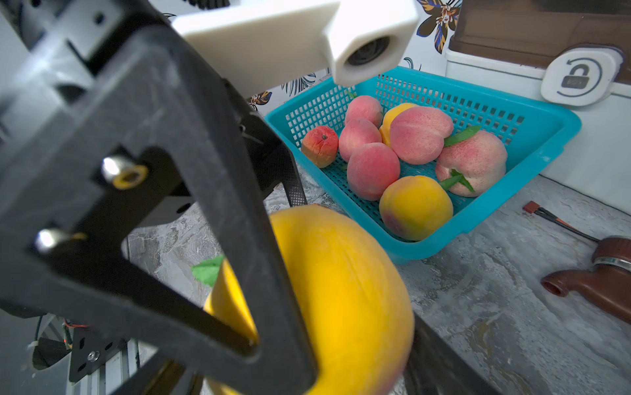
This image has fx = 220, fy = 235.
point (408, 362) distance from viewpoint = 8.5 cm.
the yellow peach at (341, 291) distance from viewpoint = 6.8 cm.
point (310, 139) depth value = 39.5 cm.
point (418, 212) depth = 24.9 cm.
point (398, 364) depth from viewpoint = 7.2 cm.
